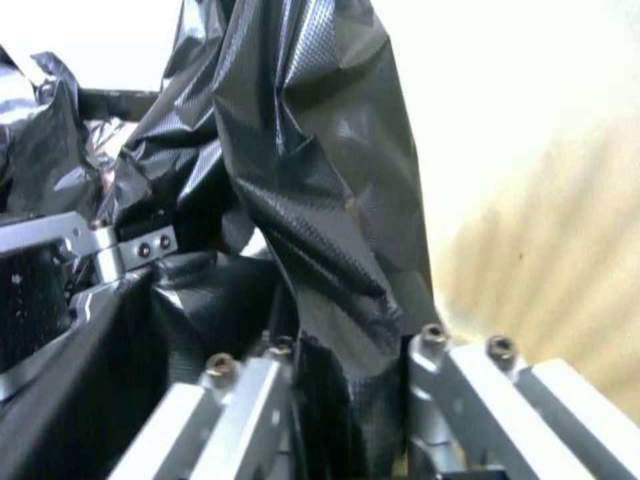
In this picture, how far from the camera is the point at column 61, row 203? I'd say 48.1 centimeters.
